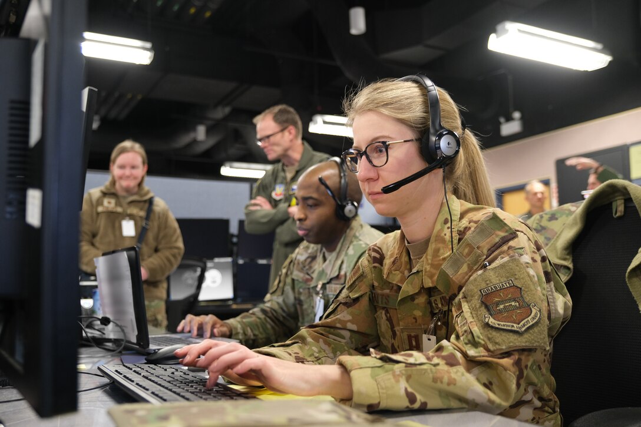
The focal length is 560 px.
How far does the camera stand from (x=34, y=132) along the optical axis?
52cm

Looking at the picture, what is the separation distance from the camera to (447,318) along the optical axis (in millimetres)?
1003

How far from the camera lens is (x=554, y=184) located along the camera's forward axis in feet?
20.3

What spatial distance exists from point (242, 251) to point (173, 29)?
108 inches

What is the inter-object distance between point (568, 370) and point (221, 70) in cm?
602

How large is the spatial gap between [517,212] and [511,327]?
624 cm

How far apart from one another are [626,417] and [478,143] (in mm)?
625

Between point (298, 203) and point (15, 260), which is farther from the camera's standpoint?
point (298, 203)

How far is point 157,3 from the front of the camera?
19.0 ft

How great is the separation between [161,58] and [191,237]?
2.31 m

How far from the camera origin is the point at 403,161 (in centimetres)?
110

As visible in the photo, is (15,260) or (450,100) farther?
(450,100)

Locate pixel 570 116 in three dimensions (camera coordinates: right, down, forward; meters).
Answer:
(2.71, -1.05, 6.08)

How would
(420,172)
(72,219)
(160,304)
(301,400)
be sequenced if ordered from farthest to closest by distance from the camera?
(160,304) → (420,172) → (301,400) → (72,219)

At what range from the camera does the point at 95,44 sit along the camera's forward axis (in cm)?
459

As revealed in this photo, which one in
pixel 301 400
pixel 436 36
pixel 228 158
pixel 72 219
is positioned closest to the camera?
pixel 72 219

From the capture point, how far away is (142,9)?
587cm

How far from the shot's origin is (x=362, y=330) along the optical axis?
3.74ft

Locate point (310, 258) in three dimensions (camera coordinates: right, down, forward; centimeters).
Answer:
(-4, 16, 205)

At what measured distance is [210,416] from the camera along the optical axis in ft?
1.59

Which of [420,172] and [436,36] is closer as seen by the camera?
[420,172]

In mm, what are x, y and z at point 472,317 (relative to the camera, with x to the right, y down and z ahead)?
(230, 156, 847)

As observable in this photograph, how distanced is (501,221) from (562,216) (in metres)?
0.37
